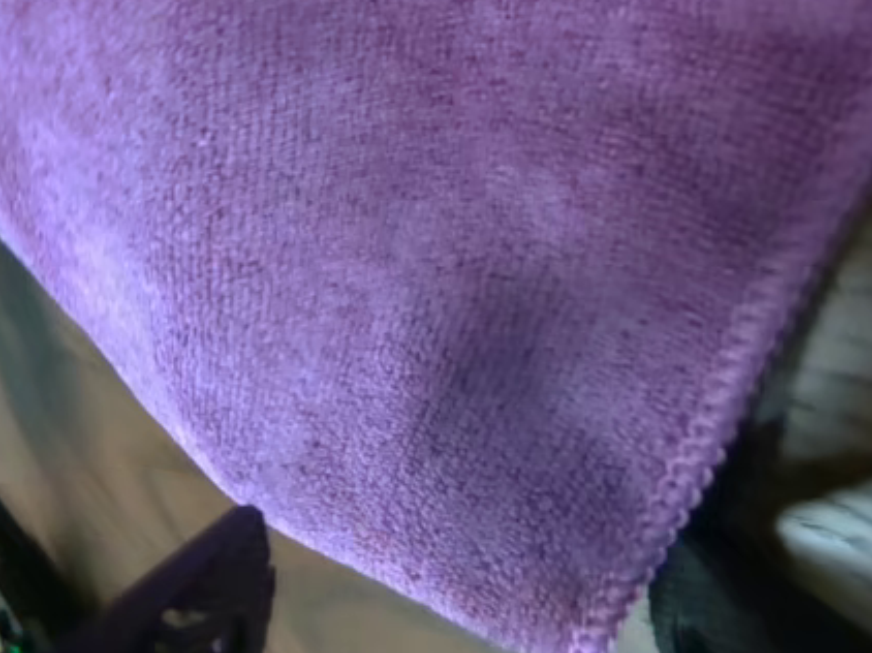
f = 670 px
Straight-line range from the fingertips to the soft lilac cloth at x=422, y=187: 5.3cm.
